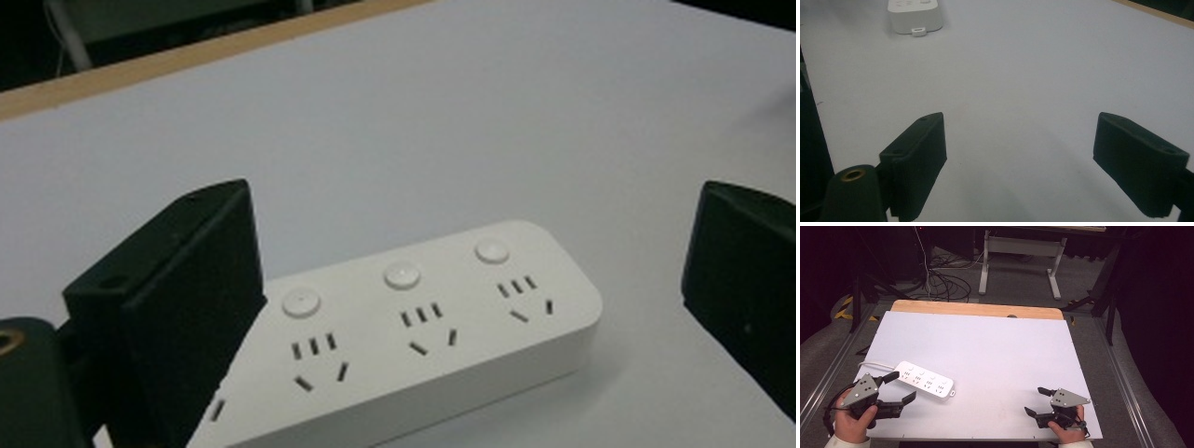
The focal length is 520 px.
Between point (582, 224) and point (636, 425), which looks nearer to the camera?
point (636, 425)

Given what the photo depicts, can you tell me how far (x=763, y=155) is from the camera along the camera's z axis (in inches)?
13.36

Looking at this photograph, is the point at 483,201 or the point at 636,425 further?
the point at 483,201

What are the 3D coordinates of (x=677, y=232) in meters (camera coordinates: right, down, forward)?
(0.157, 0.005, 0.280)

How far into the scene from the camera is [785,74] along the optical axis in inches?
17.27

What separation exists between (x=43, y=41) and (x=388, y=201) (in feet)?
5.58

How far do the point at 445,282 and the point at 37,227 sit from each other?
9.13 inches

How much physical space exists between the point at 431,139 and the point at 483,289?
172 mm

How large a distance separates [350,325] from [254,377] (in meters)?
0.04

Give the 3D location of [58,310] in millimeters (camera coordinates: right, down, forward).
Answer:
(-155, 40, 248)

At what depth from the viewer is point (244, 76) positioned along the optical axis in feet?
1.44

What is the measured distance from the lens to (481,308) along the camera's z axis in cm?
20.4

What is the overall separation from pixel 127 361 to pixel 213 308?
0.70 inches

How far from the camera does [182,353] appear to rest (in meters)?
0.08

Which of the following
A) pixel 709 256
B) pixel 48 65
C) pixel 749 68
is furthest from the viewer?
pixel 48 65

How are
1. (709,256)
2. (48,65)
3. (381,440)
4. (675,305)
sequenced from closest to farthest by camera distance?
(709,256)
(381,440)
(675,305)
(48,65)

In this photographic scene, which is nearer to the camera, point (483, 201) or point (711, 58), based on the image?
point (483, 201)

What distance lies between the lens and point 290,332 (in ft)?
0.65

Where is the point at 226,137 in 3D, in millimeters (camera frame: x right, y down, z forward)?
(-117, -60, 366)

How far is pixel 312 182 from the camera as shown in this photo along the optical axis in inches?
12.77

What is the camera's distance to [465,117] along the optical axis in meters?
0.38

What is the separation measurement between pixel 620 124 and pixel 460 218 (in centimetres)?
16.5

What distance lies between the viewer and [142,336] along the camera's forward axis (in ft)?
0.22
